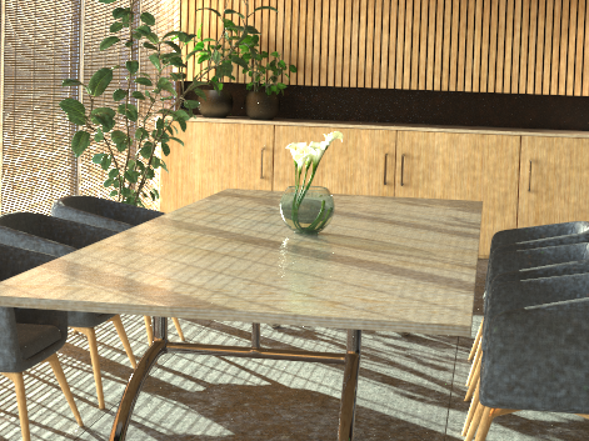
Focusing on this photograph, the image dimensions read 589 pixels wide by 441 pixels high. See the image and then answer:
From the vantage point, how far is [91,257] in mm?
4965

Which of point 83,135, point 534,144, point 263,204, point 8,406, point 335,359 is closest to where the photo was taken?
point 335,359

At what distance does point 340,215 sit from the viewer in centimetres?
666

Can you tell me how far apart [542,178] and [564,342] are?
6410mm

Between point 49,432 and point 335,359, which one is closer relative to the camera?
point 335,359

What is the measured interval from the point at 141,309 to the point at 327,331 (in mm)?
3786

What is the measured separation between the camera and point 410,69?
11.6 metres

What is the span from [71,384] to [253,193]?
202cm

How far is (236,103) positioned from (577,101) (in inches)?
143

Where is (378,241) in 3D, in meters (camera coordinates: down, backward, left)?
(0.11, -5.67, -0.43)

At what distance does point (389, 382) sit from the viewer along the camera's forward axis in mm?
6487

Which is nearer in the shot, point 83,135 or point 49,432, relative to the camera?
point 49,432

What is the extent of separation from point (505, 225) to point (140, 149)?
12.2ft

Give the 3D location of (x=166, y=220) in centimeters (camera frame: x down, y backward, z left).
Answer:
(0, -623, 71)

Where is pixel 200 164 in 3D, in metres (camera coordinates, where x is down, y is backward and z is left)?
(-0.58, -11.33, 0.95)

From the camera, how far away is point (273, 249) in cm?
534

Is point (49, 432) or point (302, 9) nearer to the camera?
point (49, 432)

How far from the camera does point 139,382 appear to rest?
14.9 feet

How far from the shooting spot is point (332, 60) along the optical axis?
1156 centimetres

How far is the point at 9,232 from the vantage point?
5.88 metres

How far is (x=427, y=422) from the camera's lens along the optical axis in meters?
5.77

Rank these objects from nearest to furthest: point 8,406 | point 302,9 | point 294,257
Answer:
1. point 294,257
2. point 8,406
3. point 302,9

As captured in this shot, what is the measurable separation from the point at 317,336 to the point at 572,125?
16.5ft
